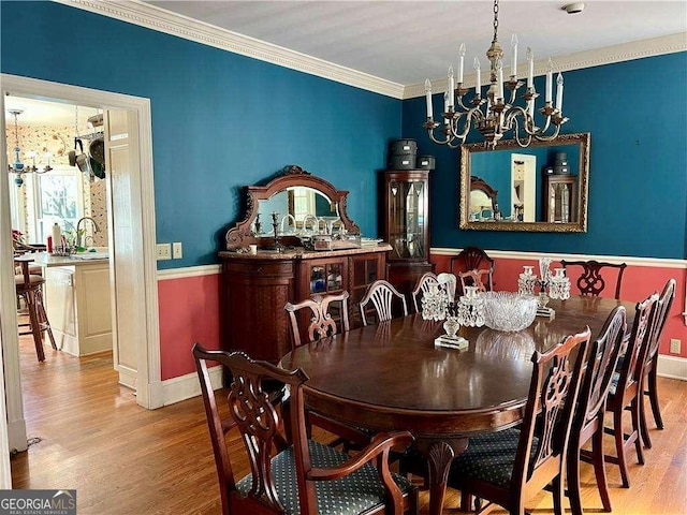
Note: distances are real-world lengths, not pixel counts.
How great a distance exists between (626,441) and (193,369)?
2866mm

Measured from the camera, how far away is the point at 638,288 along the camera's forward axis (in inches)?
167

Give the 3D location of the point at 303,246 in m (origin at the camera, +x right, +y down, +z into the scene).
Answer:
(-0.33, -0.09, 4.15)

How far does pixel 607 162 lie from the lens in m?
4.33

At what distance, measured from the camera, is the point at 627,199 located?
4.23 meters

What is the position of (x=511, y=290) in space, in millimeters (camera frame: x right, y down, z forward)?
(1659, 323, 4941)

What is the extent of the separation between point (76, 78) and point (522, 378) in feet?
9.74

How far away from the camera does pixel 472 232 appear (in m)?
5.21

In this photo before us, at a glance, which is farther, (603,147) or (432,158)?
(432,158)

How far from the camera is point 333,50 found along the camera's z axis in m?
4.22

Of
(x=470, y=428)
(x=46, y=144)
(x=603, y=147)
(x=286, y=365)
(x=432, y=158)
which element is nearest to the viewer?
(x=470, y=428)

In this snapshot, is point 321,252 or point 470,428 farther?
point 321,252

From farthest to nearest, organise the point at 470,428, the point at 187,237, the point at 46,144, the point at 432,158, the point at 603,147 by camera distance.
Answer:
the point at 46,144, the point at 432,158, the point at 603,147, the point at 187,237, the point at 470,428

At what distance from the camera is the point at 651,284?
416 cm

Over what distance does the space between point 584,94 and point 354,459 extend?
415cm

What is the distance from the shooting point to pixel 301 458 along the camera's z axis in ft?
4.64

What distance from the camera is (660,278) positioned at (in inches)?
162

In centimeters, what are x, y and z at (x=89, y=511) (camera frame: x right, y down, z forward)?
(-118, 118, 232)

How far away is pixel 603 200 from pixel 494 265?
1.16 metres

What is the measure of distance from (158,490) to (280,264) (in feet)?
5.43

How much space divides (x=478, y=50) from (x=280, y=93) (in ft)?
5.59

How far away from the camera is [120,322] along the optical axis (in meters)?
4.04

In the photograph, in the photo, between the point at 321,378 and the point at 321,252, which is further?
the point at 321,252
